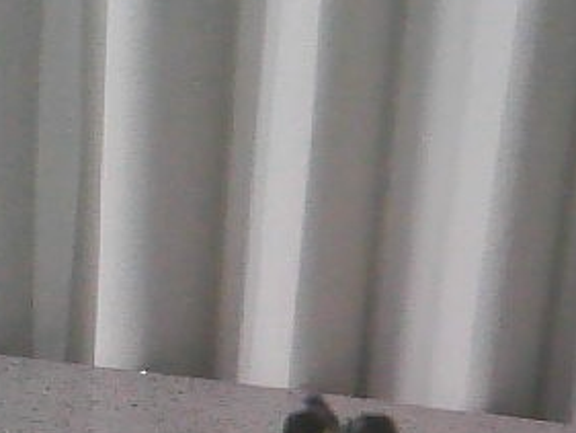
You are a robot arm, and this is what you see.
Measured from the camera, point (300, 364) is 71.6 cm away.
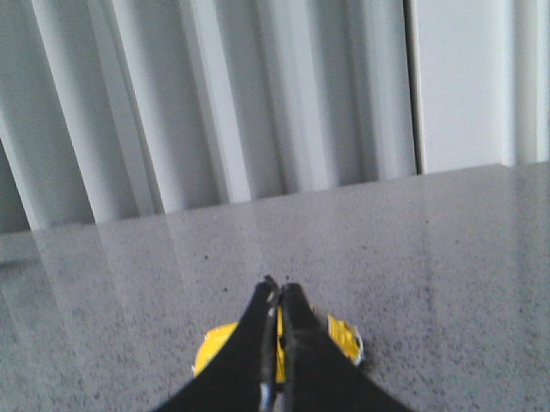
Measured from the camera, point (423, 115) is 61.9 cm away.
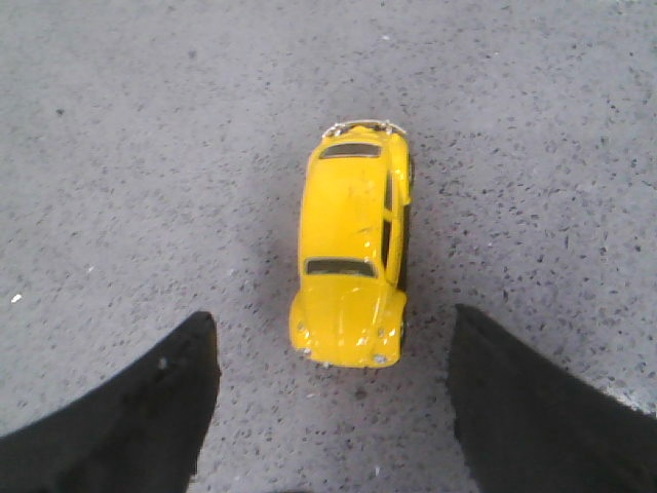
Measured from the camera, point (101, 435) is 6.3 cm away.
